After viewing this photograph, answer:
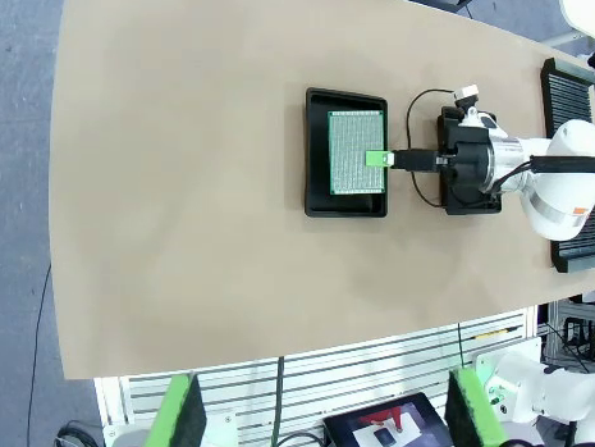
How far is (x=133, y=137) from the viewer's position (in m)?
0.586

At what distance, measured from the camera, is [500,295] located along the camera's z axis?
854 millimetres

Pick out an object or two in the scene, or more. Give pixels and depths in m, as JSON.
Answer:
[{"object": "BCB", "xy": [357, 153], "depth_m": 0.654}]

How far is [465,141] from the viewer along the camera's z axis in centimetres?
62.6

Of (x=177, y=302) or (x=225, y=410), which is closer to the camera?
(x=177, y=302)

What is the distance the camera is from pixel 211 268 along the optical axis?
0.631 meters

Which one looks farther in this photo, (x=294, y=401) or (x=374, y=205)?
(x=294, y=401)

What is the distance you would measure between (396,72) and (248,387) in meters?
0.609

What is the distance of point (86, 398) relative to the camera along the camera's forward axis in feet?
4.360

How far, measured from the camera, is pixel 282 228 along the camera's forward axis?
2.201 ft

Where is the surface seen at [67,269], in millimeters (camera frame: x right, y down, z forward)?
(-303, 58, 553)

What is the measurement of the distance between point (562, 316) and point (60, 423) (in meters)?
2.231

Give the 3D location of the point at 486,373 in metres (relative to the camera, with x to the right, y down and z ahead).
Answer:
(0.456, 0.362, 1.011)

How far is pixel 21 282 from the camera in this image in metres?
1.255

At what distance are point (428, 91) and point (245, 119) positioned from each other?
0.344 m

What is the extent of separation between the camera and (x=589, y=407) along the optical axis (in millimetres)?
780

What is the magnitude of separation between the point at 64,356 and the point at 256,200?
0.347m

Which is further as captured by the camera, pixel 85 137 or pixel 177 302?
pixel 177 302
